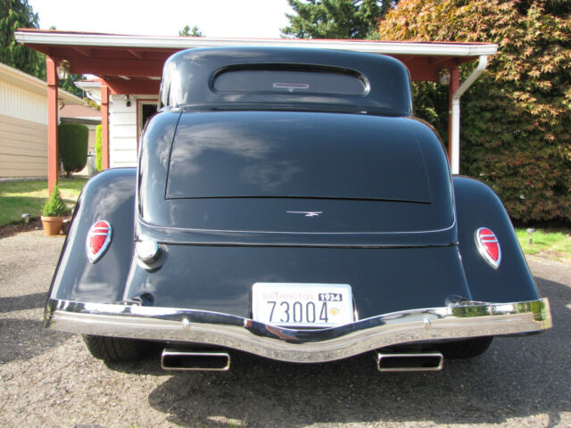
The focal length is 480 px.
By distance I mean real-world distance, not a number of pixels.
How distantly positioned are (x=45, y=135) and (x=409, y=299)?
20326 mm

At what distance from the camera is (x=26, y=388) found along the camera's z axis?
242 centimetres

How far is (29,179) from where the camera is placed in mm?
17609

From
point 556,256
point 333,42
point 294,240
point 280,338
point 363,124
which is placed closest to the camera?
point 280,338

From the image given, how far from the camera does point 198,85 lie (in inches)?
115

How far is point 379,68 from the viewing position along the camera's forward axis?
3049mm

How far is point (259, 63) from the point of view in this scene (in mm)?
3010

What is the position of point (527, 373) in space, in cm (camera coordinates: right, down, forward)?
(139, 91, 277)

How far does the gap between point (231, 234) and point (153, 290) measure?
41 cm

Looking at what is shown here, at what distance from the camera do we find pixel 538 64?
861cm

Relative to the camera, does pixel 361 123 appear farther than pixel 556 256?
No

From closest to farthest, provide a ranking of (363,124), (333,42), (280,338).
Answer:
1. (280,338)
2. (363,124)
3. (333,42)

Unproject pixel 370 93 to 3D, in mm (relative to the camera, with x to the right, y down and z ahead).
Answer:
(529, -750, 2996)

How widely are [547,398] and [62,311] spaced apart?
2.33 m

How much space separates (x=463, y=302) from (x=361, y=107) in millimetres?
1388

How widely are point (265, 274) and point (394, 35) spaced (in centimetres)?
1016

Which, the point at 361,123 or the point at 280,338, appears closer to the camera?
the point at 280,338

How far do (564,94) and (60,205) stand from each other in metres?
8.84

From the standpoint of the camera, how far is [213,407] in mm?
2242

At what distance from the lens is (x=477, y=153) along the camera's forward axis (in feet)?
29.7

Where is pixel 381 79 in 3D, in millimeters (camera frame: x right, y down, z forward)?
(600, -840, 3021)

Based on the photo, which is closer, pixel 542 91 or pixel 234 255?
pixel 234 255

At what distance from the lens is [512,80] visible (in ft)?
28.9
